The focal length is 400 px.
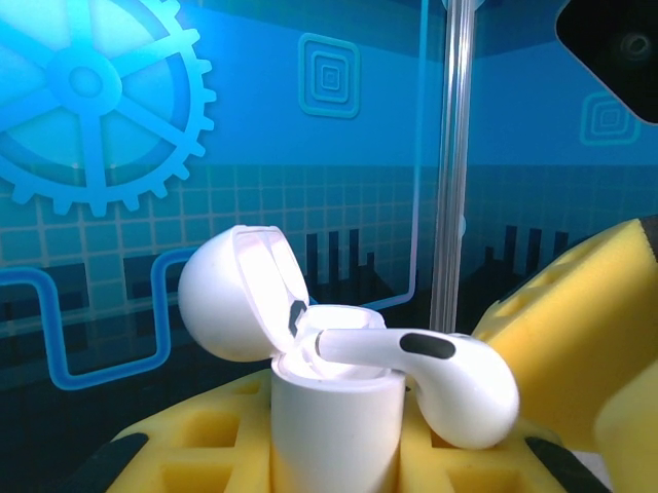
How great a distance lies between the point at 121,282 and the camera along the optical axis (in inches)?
18.94

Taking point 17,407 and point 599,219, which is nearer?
point 17,407

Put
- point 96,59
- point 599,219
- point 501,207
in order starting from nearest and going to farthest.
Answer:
1. point 96,59
2. point 599,219
3. point 501,207

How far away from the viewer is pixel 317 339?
65 millimetres

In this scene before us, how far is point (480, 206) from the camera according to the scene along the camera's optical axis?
0.753 m

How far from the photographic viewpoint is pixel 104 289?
1.544 feet

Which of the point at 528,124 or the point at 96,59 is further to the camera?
the point at 528,124

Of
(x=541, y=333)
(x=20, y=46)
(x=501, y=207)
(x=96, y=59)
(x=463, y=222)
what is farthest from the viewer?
(x=463, y=222)

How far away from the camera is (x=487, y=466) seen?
5.3 centimetres

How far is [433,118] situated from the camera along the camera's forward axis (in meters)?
0.758

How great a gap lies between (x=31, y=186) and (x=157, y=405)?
0.308 meters

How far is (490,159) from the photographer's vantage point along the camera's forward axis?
28.59 inches

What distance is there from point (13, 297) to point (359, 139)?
0.511 meters

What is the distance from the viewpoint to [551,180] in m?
0.647

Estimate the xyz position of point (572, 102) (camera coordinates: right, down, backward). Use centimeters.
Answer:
(37.4, -22.1, -60.9)

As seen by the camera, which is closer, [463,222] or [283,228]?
[283,228]

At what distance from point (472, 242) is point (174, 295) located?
0.547 metres

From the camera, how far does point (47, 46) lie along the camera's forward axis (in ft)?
1.338

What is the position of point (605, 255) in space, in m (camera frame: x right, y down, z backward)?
(0.063, 0.002, -0.091)

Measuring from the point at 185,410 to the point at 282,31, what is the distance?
592 millimetres

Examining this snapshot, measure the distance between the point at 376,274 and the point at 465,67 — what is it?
1.359 feet

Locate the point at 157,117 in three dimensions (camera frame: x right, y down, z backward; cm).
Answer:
(-20.6, -15.5, -47.9)

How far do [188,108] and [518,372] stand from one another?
507mm
